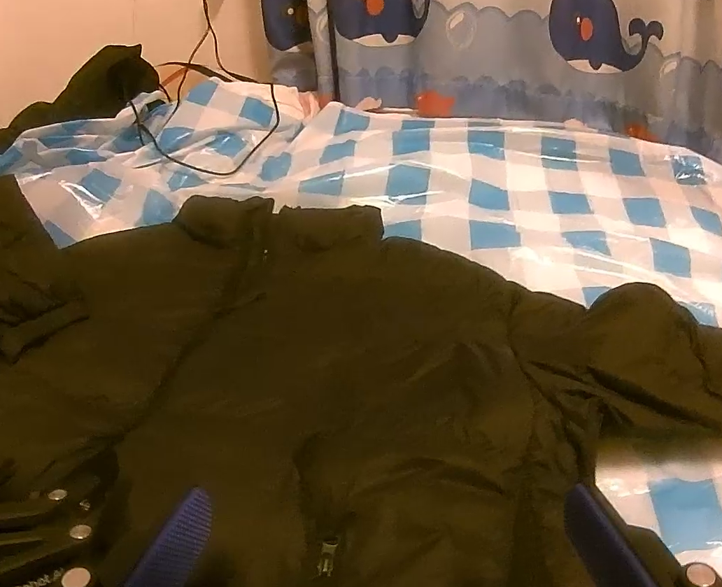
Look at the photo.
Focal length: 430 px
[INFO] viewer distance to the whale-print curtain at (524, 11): 69.6 cm
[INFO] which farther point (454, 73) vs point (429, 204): point (454, 73)
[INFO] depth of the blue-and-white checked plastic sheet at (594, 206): 49.0 cm
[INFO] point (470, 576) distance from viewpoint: 18.2 cm
